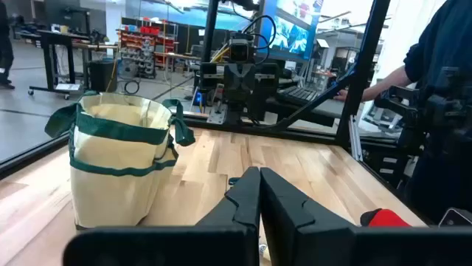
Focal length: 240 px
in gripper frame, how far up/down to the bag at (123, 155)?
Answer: Down: 6.9 centimetres.
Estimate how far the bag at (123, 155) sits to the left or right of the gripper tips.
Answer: Left: 15.3 centimetres.
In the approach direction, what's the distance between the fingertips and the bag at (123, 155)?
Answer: Around 17.2 centimetres.
